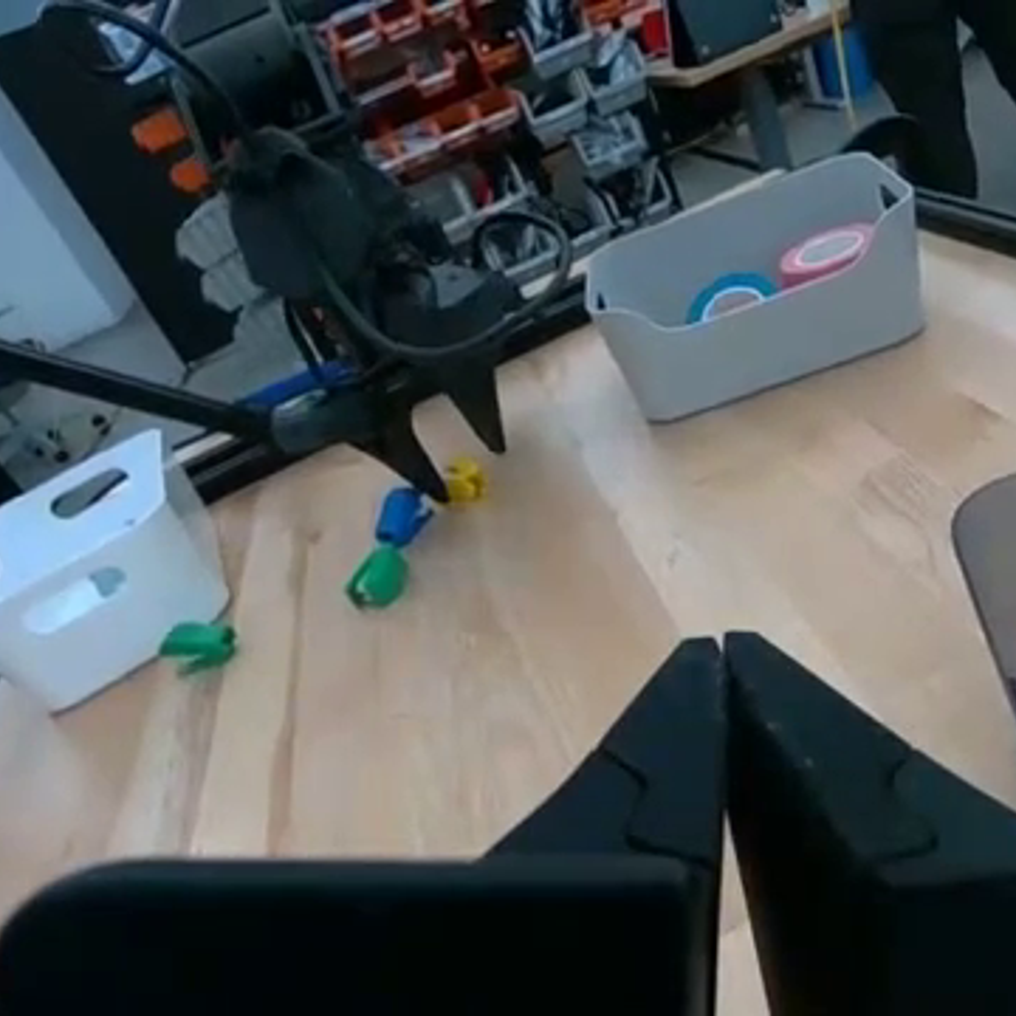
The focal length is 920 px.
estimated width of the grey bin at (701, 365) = 0.181 metres.
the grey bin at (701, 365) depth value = 0.533 metres.
